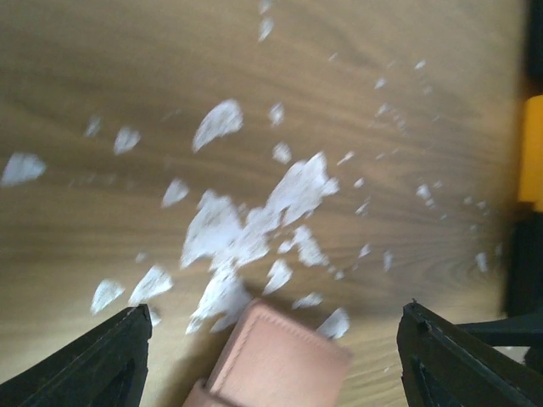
What's the approach distance from the fingertips to the card holder located at (276,356)? Tell me briefly.
Still 3.5 cm.

How much left-right adjustment before the fingers are lined up with the card holder located at (276,356)? Reply in plain English.
For the card holder located at (276,356): 0.2 cm to the right.

The card holder located at (276,356) relative to the end effector axis, up/down, as seen from the wrist camera? Tell me briefly.
Just 5.4 cm down.

